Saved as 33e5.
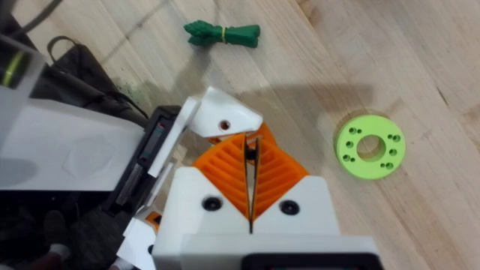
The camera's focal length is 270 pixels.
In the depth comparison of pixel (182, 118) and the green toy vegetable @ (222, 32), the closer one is pixel (182, 118).
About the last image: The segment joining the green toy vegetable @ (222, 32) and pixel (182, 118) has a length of 0.191 metres.
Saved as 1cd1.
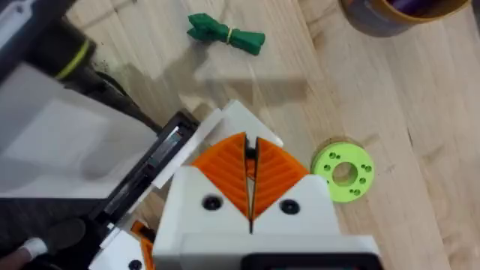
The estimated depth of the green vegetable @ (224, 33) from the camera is 0.341 metres.
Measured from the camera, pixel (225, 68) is 0.374 metres away.
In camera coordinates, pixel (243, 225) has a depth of 0.106 metres.
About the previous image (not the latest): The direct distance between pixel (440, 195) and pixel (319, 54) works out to 0.260 metres.
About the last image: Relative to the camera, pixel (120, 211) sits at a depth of 0.204 metres.
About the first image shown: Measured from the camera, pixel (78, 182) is 0.186 metres away.
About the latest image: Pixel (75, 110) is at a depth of 0.121 metres.
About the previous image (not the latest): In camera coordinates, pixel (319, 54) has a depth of 0.376 metres.
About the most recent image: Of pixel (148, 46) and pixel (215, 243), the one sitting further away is pixel (148, 46).
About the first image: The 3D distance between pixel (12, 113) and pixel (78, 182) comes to 0.064 metres.
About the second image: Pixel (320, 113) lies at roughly 0.392 metres from the camera.
